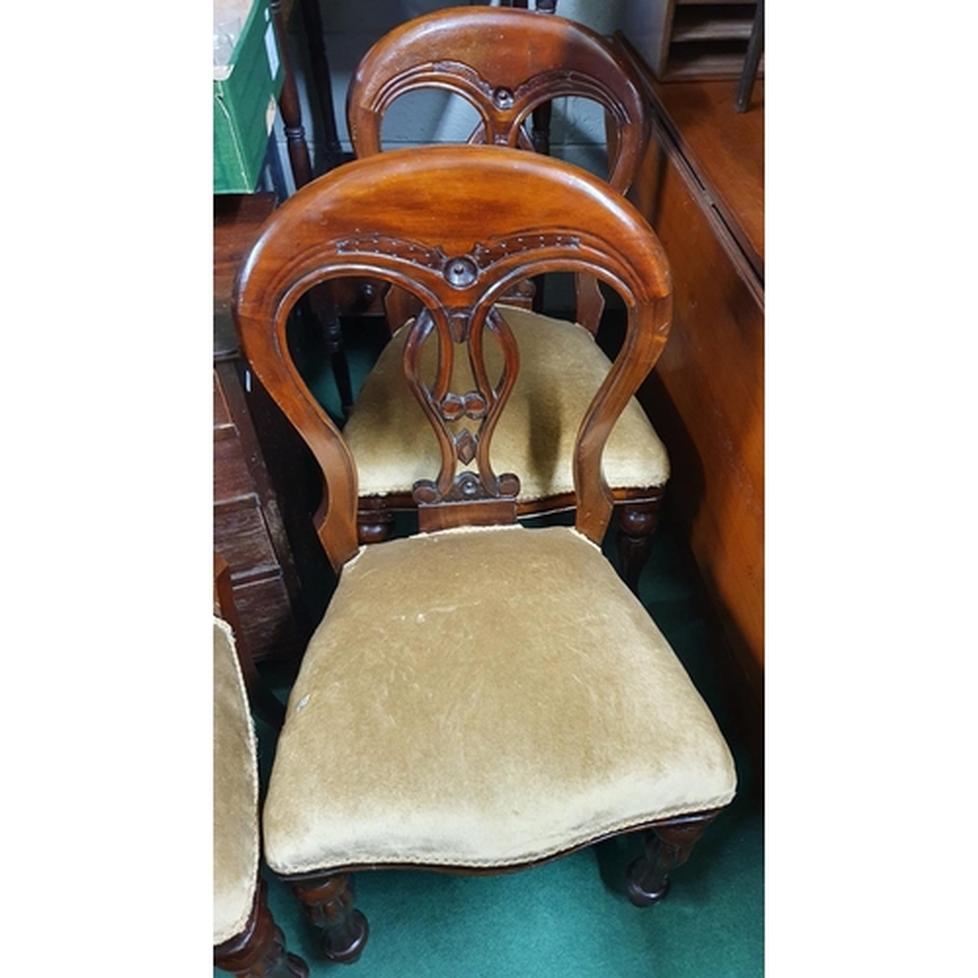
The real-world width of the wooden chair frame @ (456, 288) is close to 400 mm.
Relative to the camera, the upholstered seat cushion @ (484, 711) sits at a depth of 1154 mm.
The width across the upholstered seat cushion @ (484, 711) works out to 424 mm.
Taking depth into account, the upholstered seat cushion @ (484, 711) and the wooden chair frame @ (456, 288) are 431 mm apart.
